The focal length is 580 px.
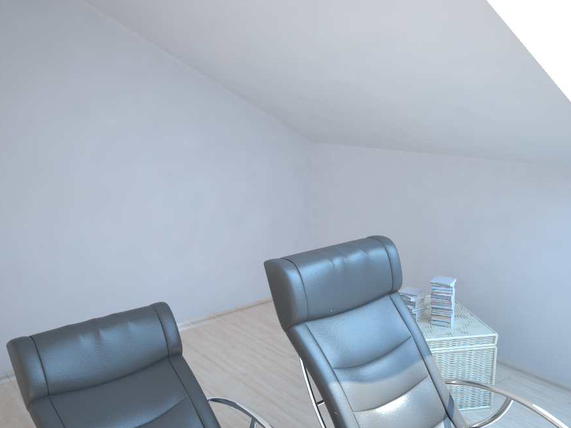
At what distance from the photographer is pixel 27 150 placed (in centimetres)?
402

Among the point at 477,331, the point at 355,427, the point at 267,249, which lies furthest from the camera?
the point at 267,249

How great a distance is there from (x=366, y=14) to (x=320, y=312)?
4.64 ft

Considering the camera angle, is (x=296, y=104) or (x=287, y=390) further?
(x=296, y=104)

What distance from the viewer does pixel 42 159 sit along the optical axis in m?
4.09

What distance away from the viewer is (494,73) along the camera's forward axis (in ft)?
9.21

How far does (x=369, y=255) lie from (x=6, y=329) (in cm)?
279

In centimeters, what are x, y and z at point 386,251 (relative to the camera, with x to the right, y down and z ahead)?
(51, 19, 290)

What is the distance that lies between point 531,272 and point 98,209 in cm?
318

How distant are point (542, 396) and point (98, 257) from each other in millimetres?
3331

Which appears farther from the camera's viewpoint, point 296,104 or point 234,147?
point 234,147

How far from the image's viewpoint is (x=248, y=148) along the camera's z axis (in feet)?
16.9

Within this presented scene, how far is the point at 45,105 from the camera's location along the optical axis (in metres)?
4.04

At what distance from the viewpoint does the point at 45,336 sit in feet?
8.39

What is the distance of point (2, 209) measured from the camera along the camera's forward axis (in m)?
3.98

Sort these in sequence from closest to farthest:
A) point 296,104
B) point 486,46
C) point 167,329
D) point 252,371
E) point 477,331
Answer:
point 486,46
point 167,329
point 477,331
point 252,371
point 296,104

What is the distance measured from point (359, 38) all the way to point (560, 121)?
3.82ft

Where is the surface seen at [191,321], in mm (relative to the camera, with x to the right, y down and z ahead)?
(-823, 943, 5067)

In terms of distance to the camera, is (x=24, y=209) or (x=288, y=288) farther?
(x=24, y=209)

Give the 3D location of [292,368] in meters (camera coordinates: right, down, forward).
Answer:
(0.05, 1.14, 4.22)

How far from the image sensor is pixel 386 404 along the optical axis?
261 cm

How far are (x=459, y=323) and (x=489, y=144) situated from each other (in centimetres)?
120

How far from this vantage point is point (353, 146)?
16.9 ft
